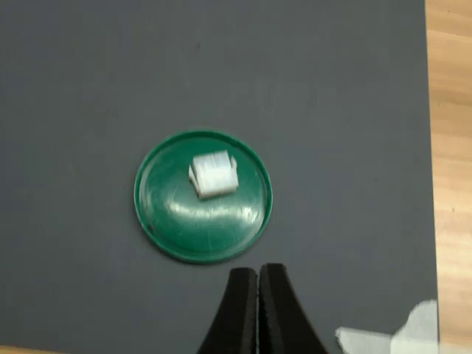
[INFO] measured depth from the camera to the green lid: 28.0 centimetres
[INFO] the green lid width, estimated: 8.7 centimetres
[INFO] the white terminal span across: 3.1 centimetres
